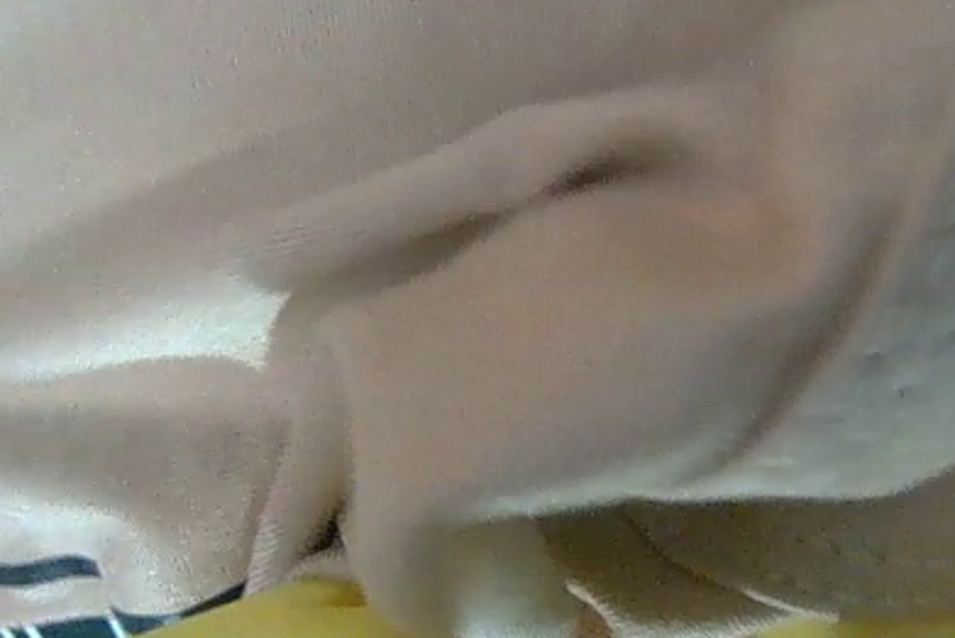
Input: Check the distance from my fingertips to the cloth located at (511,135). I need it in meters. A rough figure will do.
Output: 0.05
